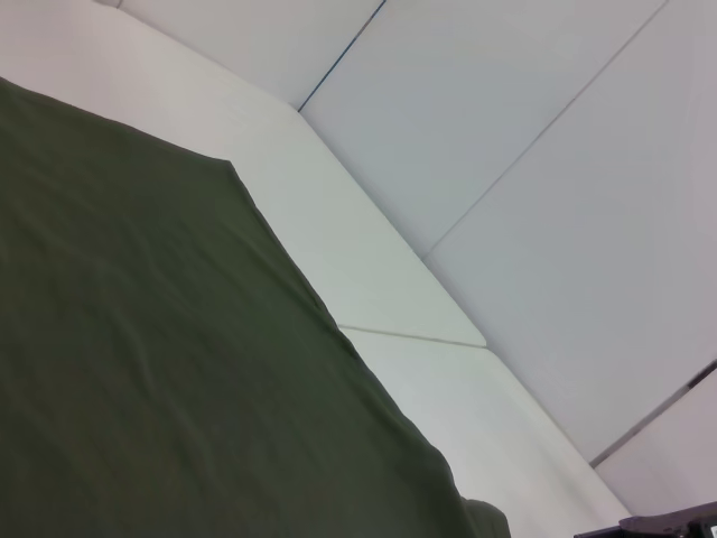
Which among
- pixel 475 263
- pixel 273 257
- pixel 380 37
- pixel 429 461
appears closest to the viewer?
pixel 429 461

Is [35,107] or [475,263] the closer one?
[35,107]

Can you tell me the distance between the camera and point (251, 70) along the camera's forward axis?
1.110m

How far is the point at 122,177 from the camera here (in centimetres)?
56.1

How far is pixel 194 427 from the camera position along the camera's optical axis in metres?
0.398

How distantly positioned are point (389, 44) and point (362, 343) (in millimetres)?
658

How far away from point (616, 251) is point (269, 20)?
2.032ft

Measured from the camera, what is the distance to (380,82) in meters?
1.141

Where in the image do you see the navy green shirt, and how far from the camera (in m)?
(169,371), 0.420 m

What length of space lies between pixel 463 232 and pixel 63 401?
0.753m

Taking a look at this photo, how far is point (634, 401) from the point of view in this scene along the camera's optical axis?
0.855m

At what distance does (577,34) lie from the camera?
94.9cm

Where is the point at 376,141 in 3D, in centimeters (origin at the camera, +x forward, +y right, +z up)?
(113.0, 4.3, 21.9)

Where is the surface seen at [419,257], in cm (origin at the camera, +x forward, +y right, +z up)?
(105.6, 10.6, 2.5)

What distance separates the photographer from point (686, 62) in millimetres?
864

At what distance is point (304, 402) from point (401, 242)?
57.2cm

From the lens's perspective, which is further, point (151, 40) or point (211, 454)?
point (151, 40)

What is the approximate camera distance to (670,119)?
2.847ft
